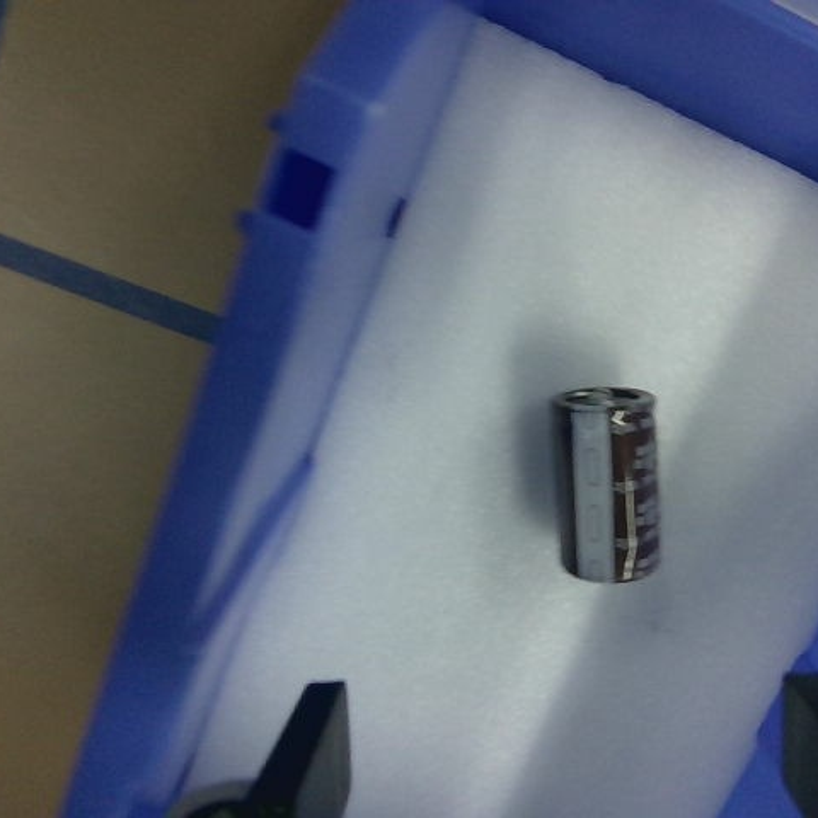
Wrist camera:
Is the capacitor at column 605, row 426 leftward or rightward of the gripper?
Right
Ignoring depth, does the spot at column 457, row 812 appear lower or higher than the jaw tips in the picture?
Lower
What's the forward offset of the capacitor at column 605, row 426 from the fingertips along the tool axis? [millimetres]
76 mm
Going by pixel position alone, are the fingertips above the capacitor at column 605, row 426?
No
